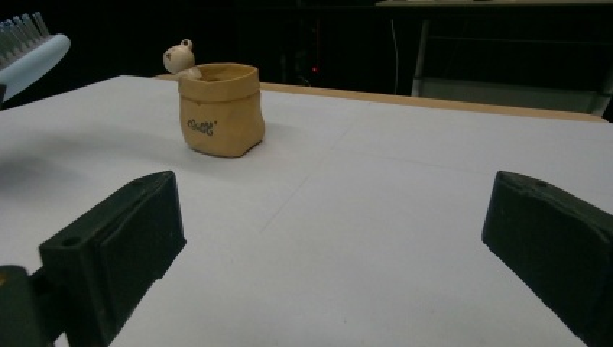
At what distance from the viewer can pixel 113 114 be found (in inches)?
17.06

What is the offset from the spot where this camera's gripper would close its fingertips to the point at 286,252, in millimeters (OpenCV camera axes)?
(-21, 44, 88)

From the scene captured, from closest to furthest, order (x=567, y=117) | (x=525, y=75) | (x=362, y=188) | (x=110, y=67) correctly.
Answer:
(x=362, y=188), (x=567, y=117), (x=110, y=67), (x=525, y=75)

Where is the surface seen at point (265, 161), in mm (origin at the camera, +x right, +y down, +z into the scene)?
(-39, -12, 303)

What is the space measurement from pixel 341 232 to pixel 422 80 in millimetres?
1608

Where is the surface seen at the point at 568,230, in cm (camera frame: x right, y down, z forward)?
(5.7, 1.2, 6.8)

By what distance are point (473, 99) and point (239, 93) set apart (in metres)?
1.605

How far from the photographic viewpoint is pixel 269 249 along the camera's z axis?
7.99 inches

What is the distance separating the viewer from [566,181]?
0.828 feet

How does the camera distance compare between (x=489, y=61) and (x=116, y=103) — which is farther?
(x=489, y=61)

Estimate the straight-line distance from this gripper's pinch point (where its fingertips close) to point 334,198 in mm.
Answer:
136

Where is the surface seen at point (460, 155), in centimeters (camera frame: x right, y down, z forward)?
(14.7, -1.7, 29.7)

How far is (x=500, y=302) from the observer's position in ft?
0.534

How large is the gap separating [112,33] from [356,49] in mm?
1185

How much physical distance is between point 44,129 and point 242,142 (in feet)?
0.942

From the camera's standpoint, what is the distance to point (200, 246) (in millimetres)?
208

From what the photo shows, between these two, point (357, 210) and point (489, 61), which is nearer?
point (357, 210)

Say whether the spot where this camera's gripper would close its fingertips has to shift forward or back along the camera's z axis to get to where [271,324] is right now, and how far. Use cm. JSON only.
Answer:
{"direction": "forward", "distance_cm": 4.6}

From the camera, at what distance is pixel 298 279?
7.15 inches

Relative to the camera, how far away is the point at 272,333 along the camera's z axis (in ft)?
0.505

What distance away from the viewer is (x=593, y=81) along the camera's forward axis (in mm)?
1362

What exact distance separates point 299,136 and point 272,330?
0.228 m

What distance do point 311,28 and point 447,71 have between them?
0.862 metres

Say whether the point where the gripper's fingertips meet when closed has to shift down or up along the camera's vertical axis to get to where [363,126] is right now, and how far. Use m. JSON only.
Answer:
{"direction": "up", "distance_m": 0.061}

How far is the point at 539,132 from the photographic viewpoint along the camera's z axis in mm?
331

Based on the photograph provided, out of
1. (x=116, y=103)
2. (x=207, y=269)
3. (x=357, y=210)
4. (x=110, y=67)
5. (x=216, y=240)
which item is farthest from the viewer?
(x=110, y=67)

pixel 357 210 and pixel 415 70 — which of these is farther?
pixel 415 70
